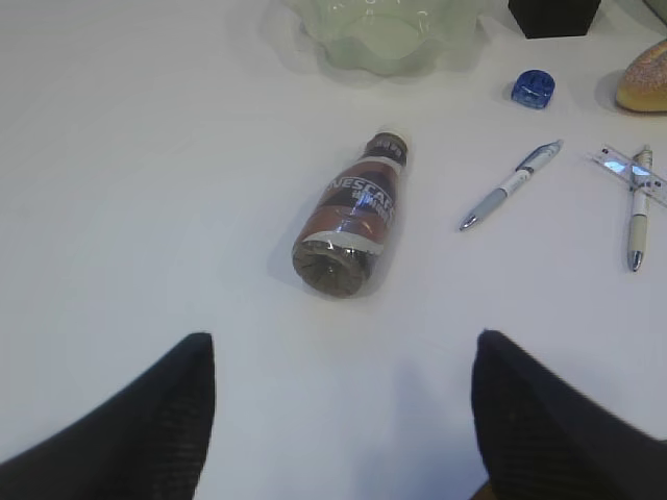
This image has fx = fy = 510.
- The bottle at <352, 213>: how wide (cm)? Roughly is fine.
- Side to side, the width of the bottle at <352, 213> is about 5cm.
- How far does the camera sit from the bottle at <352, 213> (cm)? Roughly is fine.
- The bottle at <352, 213> is at a depth of 35cm.
